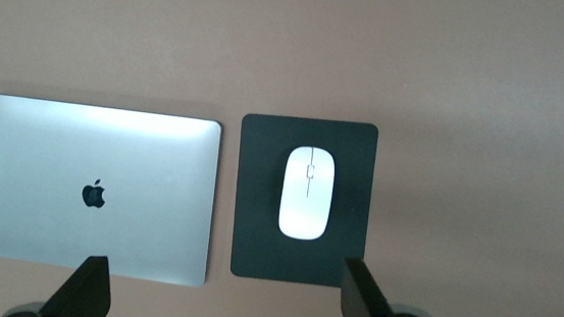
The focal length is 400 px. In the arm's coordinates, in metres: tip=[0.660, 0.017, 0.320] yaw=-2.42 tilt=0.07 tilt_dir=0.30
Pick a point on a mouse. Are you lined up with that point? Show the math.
Mouse: pixel (306, 195)
Spot straight below the gripper: (258, 163)
Offset right in the image ~ 0.057 m
Offset up in the image ~ -0.035 m
Image right, in the arm's axes = (cos(yaw), sin(yaw)) = (cos(-2.42), sin(-2.42)) = (-0.751, -0.661)
Image up, in the arm's axes = (-sin(yaw), cos(yaw)) = (0.661, -0.751)
Move = offset right * image right + offset up * image up = 0.057 * (-0.751, -0.661) + (-0.035) * (0.661, -0.751) = (-0.066, -0.011) m
Goal = tip + move = (0.660, 0.017) + (-0.066, -0.011) = (0.594, 0.006) m
Distance to move = sqrt((-0.066)**2 + (-0.011)**2) = 0.067 m
Lined up (within 0.02 m)? 0.067 >= 0.02, so no
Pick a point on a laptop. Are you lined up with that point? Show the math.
Laptop: pixel (82, 180)
Spot straight below the gripper: (258, 163)
Offset right in the image ~ -0.222 m
Offset up in the image ~ -0.019 m
Image right, in the arm's axes = (cos(yaw), sin(yaw)) = (cos(-2.42), sin(-2.42)) = (-0.751, -0.661)
Image up, in the arm's axes = (-sin(yaw), cos(yaw)) = (0.661, -0.751)
Move = offset right * image right + offset up * image up = -0.222 * (-0.751, -0.661) + (-0.019) * (0.661, -0.751) = (0.154, 0.161) m
Goal = tip + move = (0.660, 0.017) + (0.154, 0.161) = (0.814, 0.178) m
Distance to move = sqrt(0.154**2 + 0.161**2) = 0.223 m
Lined up (within 0.02 m)? 0.223 >= 0.02, so no
